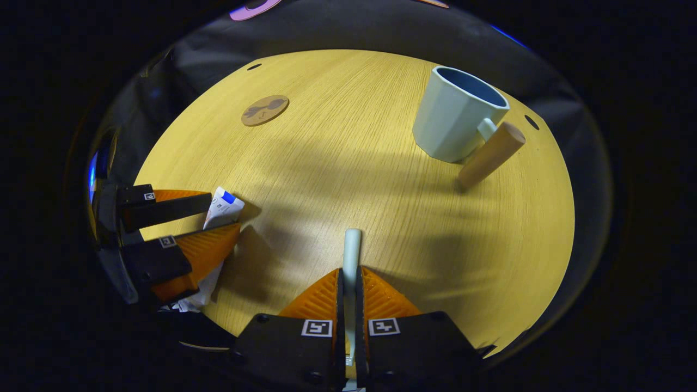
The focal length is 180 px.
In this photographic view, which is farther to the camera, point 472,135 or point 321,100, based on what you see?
point 321,100

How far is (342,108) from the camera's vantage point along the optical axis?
210 mm

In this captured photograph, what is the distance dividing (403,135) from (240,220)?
0.219 m

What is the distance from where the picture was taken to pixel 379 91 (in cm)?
22.3

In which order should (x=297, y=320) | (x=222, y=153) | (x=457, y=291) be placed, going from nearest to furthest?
1. (x=297, y=320)
2. (x=457, y=291)
3. (x=222, y=153)

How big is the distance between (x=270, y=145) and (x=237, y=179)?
65 mm

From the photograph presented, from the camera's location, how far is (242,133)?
0.210 metres

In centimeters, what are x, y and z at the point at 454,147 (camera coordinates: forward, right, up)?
(14.4, 10.6, 6.1)

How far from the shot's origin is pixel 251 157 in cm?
19.2

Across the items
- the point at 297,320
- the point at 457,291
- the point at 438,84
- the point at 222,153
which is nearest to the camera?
the point at 297,320

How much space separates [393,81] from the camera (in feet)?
0.769

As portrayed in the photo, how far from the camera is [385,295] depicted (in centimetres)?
9.2

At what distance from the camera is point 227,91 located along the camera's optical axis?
0.282m

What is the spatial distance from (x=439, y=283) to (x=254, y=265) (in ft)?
0.604

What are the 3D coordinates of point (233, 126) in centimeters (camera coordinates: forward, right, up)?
(21.9, -19.3, 14.0)

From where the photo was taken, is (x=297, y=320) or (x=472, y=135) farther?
(x=472, y=135)

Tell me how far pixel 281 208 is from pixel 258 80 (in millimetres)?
382

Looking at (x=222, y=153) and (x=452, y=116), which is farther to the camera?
(x=222, y=153)

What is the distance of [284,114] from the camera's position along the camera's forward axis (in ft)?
0.707

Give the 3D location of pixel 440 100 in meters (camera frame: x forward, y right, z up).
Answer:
(0.110, 0.078, 0.097)

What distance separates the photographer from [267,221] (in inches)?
6.39

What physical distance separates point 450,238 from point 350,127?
0.180 meters

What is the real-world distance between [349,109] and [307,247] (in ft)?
0.662
